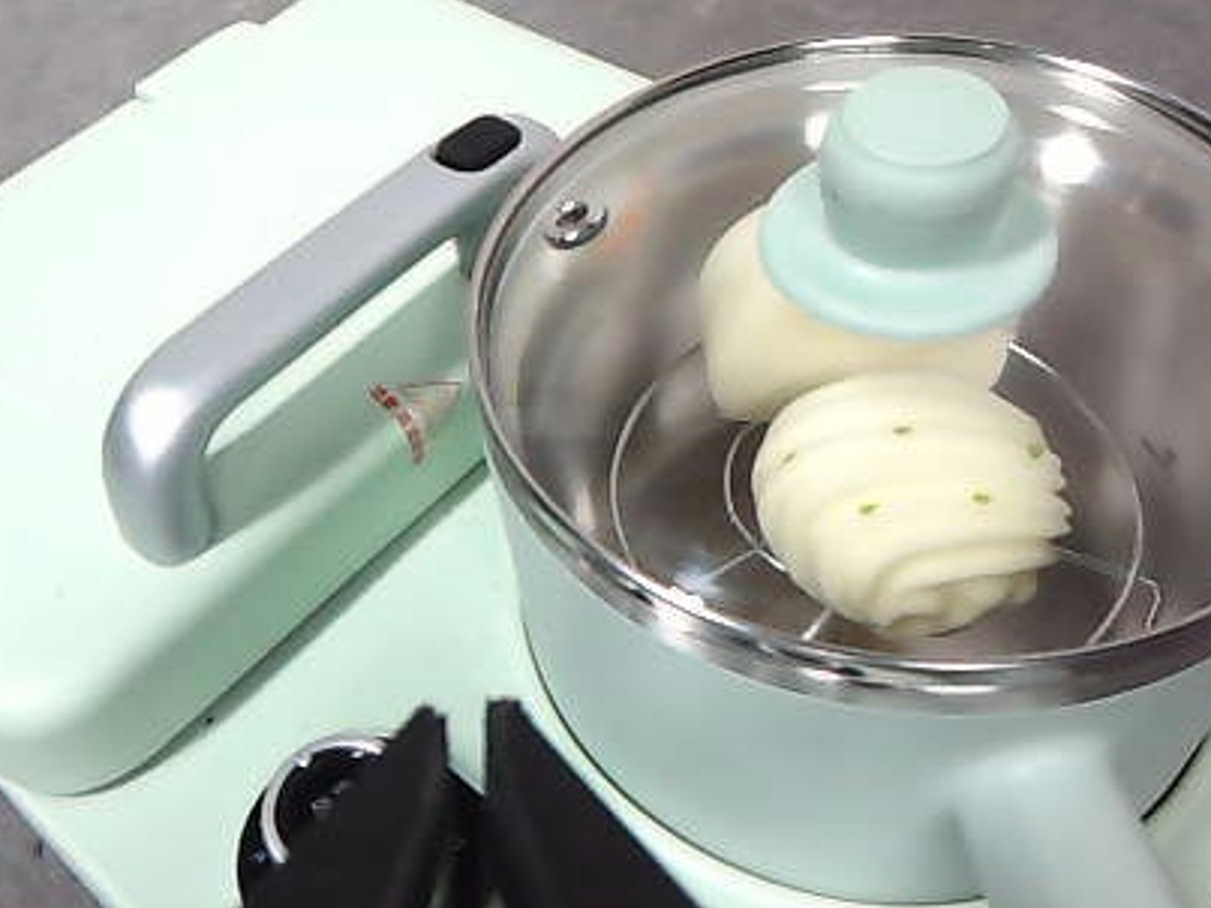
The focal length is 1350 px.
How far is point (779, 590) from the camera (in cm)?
27.6
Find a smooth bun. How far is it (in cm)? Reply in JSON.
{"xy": [776, 335], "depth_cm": 28.4}
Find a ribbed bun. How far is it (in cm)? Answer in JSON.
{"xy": [909, 500], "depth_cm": 24.8}
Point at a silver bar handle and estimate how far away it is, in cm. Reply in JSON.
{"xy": [271, 329], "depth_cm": 29.0}
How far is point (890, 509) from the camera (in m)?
0.25
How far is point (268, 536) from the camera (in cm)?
30.2
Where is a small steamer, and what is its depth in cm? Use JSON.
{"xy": [890, 744], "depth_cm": 21.6}
